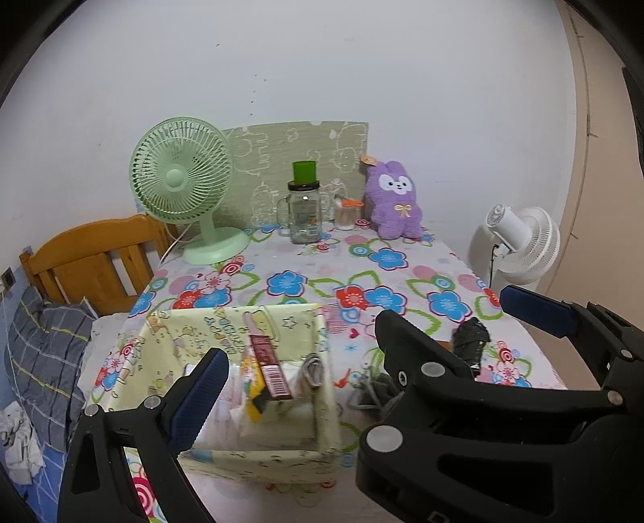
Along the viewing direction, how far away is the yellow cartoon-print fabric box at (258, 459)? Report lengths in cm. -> around 12.2 cm
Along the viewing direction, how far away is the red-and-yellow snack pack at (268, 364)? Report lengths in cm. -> around 20.4 cm
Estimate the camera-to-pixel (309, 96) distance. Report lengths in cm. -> around 50.1 cm
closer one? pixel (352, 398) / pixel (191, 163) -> pixel (352, 398)
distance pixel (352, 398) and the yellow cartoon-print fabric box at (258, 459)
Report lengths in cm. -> around 16.0 cm
